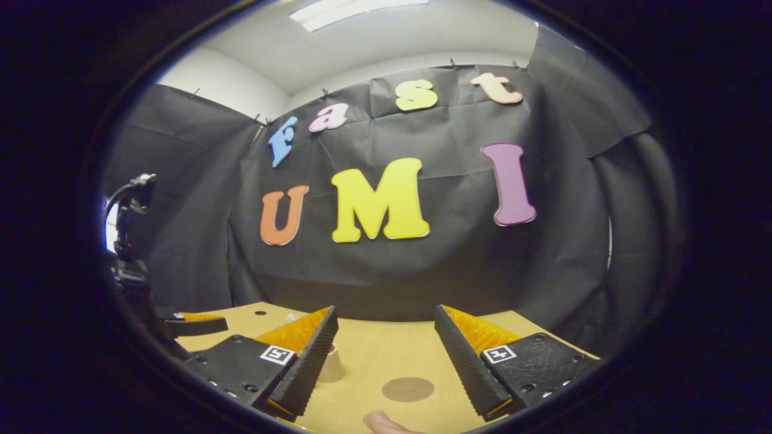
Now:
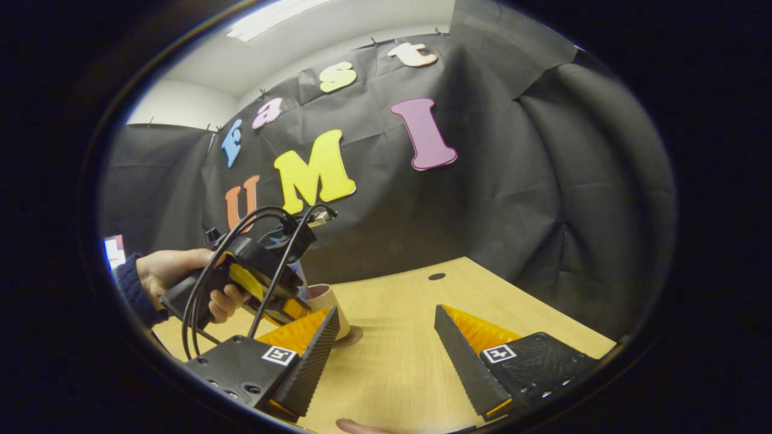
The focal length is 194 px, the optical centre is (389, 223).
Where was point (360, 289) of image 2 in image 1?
[412, 337]
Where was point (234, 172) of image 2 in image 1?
[279, 174]
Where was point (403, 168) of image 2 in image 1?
[484, 220]
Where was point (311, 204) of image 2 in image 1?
[371, 237]
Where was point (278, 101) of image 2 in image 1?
[344, 107]
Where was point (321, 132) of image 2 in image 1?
[395, 156]
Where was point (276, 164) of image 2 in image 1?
[334, 179]
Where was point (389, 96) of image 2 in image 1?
[475, 133]
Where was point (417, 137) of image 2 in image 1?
[504, 189]
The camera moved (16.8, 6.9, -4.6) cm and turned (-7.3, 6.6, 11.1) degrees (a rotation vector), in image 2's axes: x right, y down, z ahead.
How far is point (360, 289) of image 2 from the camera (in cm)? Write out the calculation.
In image 1: (412, 337)
Lens distortion: too large to triangulate
Estimated depth ≈ 58.4 cm
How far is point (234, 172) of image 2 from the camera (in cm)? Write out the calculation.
In image 1: (279, 174)
Lens distortion: too large to triangulate
Estimated depth ≈ 86.1 cm
